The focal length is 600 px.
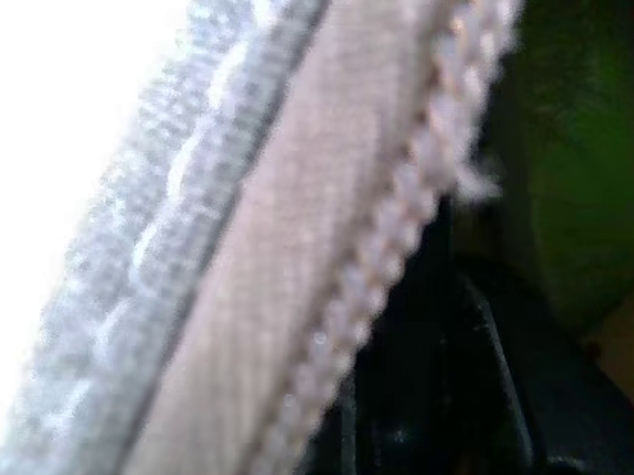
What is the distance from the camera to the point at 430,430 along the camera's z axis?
7.5cm

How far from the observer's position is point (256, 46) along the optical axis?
5.8 cm

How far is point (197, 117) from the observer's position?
2.43 inches

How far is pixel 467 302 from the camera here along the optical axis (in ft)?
0.241

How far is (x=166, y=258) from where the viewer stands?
0.059m

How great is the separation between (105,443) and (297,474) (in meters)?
0.018

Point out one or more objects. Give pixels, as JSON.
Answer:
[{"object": "bright green marker", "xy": [572, 163]}]

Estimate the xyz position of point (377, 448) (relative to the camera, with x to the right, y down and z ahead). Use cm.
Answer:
(0.8, 2.7, 7.7)

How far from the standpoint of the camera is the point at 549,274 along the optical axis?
0.290 feet

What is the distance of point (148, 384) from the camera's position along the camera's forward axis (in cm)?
5.9

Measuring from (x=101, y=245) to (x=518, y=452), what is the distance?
4.8cm

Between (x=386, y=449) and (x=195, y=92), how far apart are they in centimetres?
4.9

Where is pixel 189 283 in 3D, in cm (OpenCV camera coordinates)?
(-1.2, 0.4, 6.0)

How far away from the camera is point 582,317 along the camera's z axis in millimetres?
90
